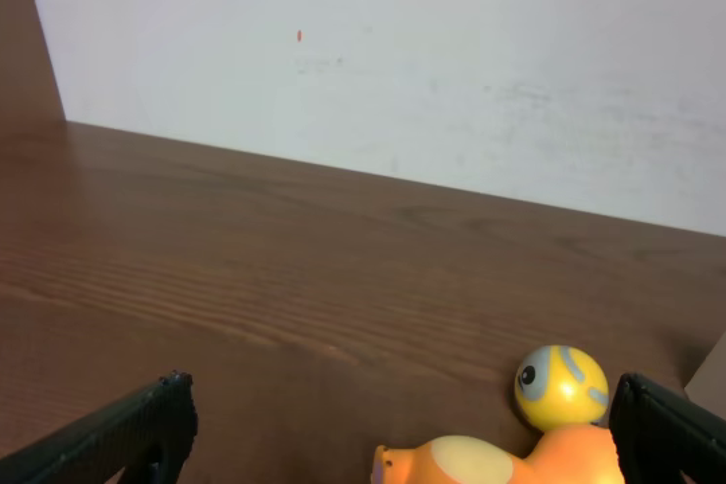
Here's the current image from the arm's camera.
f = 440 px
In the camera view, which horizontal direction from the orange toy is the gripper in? left
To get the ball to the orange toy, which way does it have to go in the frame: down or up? down
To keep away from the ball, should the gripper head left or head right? left
